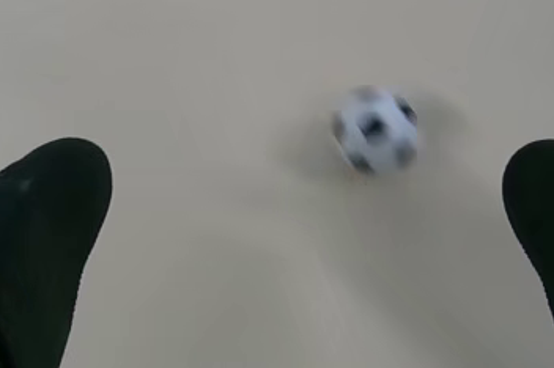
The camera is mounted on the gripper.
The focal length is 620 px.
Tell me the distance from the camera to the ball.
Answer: Around 17.1 centimeters
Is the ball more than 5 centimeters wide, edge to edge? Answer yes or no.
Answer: No
